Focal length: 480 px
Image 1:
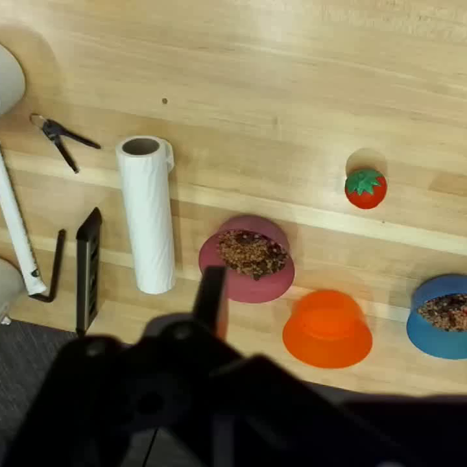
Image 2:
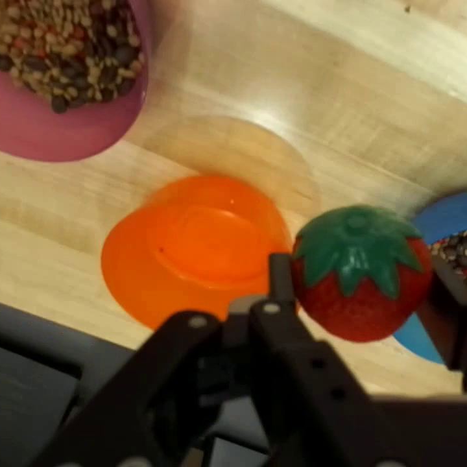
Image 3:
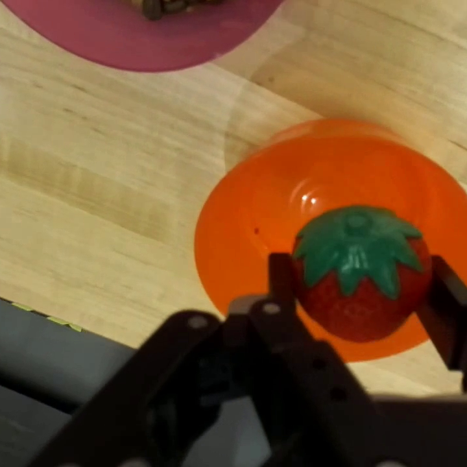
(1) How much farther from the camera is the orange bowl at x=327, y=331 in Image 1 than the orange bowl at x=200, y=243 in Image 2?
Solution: 36.1 centimeters
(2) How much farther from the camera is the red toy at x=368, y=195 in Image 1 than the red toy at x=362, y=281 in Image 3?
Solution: 36.1 centimeters
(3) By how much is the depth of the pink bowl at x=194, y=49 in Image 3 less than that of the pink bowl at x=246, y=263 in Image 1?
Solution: 44.1 centimeters
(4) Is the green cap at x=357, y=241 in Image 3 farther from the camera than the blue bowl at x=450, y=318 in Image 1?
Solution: no
